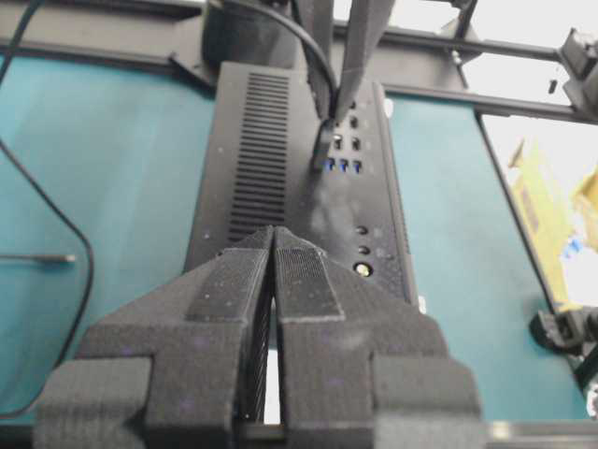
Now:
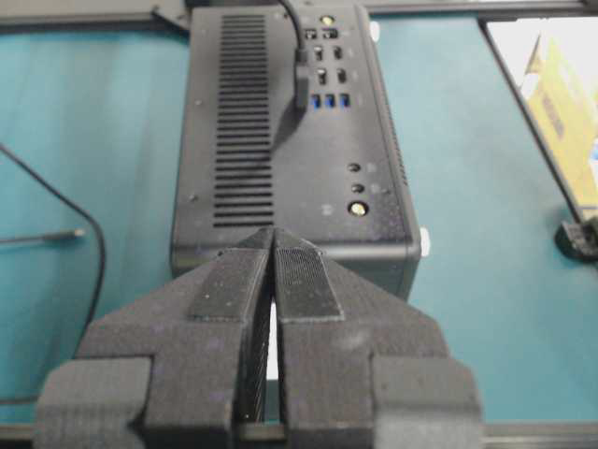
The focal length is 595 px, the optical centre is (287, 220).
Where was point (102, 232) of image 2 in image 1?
[93, 258]
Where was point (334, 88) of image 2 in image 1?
[349, 154]
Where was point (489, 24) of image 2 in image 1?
[483, 117]
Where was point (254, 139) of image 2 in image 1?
[270, 191]
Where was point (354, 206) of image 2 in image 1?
[359, 266]
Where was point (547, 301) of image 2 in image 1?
[518, 386]
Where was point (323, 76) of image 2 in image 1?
[339, 142]
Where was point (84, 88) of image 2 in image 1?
[94, 119]
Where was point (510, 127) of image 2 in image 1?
[496, 215]
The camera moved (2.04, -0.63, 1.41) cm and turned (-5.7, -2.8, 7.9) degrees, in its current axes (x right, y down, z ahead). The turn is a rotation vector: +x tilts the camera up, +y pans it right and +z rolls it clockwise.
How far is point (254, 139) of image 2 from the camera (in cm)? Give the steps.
In image 1: (270, 191)
Lens distortion: small
With the camera's turn undone = (270, 191) rotated by (5.7, 2.8, -7.9) degrees = (291, 132)
Disparity in x = 291 - 254 = 37 px
Pixels from centre = 291 - 287 = 4 px
Depth = (focal length * move right - pixels from centre * move ahead) / disparity = (595 * 2.04 - 4 * 1.41) / 37 = (1213.8 - 5.64) / 37 = 1208.16 / 37 = 32.7 cm
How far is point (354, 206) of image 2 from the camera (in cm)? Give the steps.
In image 1: (359, 266)
Lens distortion: small
With the camera's turn undone = (359, 266) rotated by (5.7, 2.8, -7.9) degrees = (390, 195)
Disparity in x = 390 - 354 = 36 px
Pixels from centre = 390 - 287 = 103 px
Depth = (focal length * move right - pixels from centre * move ahead) / disparity = (595 * 2.04 - 103 * 1.41) / 36 = (1213.8 - 145.23) / 36 = 1068.57 / 36 = 29.7 cm
